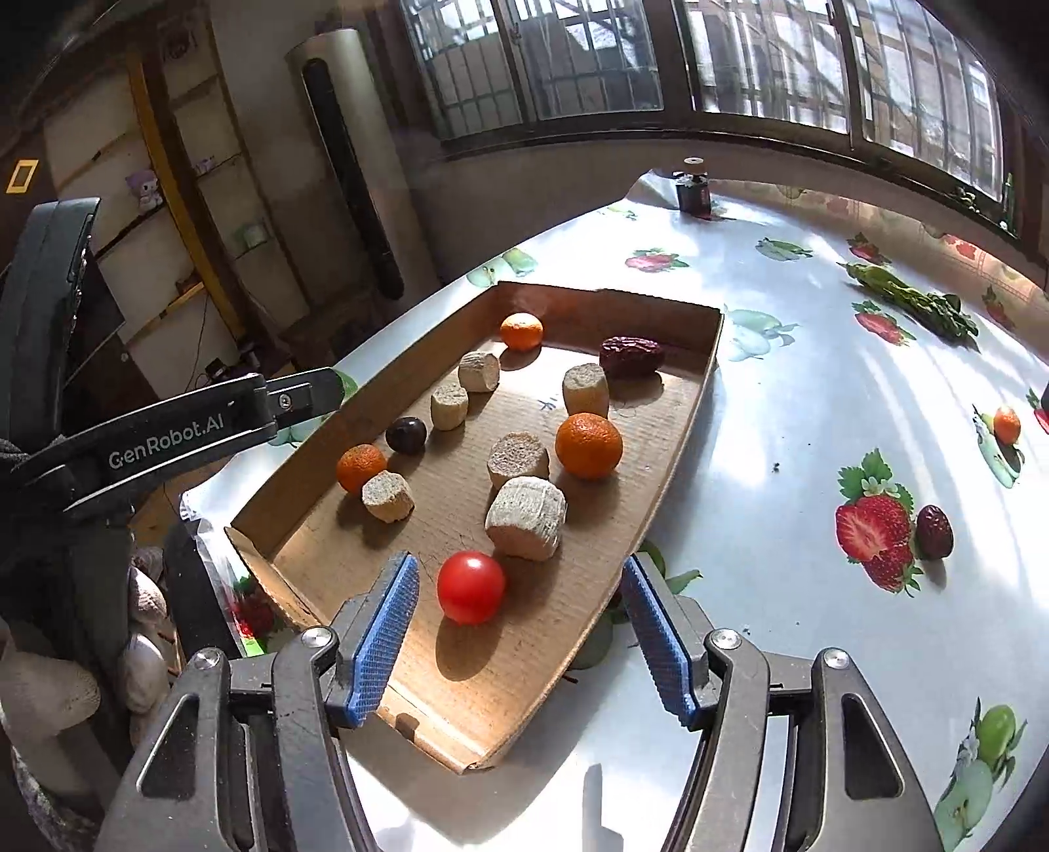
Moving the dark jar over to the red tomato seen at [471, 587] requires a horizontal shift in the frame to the left.
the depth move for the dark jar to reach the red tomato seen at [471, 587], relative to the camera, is closer
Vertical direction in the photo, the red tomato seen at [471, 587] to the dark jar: up.
